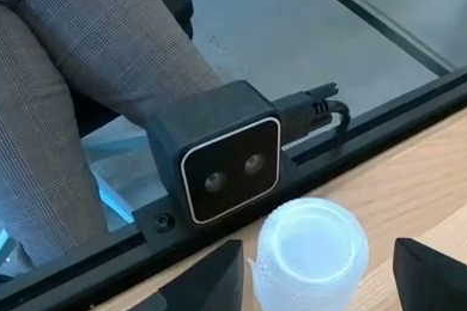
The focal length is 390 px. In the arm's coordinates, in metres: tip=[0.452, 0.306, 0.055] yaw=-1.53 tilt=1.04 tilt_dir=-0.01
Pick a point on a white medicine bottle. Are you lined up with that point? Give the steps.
White medicine bottle: pixel (309, 272)
Going straight down, the gripper lands at: (325, 260)
Error right in the image ≈ -0.004 m
Error up in the image ≈ -0.004 m
Image right, in the arm's axes = (cos(yaw), sin(yaw)) = (cos(-1.53), sin(-1.53)) = (0.041, -0.999)
Image up, in the arm's axes = (-sin(yaw), cos(yaw)) = (0.999, 0.041)
Move = error right · image right + error up · image up = -0.004 · (0.041, -0.999) + (-0.004) · (0.999, 0.041) = (-0.004, 0.004) m
Goal = tip + move = (0.452, 0.306) + (-0.004, 0.004) = (0.448, 0.310) m
Distance to move = √((-0.004)² + 0.004²) = 0.006 m
Lined up (within 0.02 m)? 0.006 < 0.02, so yes
